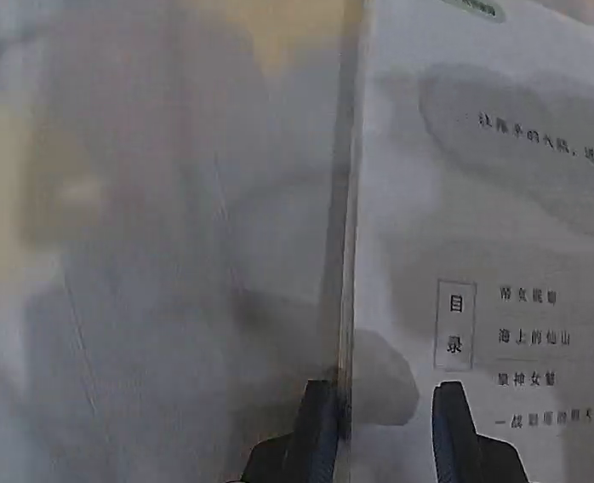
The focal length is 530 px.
Of the spot at pixel (567, 274) and the spot at pixel (266, 392), the one sitting further away is the spot at pixel (567, 274).
In the real scene, the spot at pixel (370, 310) and the spot at pixel (342, 173) are separated by 3.6 centimetres, point to point.
In terms of distance to the camera, between the spot at pixel (336, 306) and the spot at pixel (19, 216) the larger belongs to the spot at pixel (336, 306).
The actual distance between the spot at pixel (19, 216) and the spot at pixel (369, 204) is close to 8.8 centimetres.
The depth of the spot at pixel (369, 204) is 13.6 centimetres.
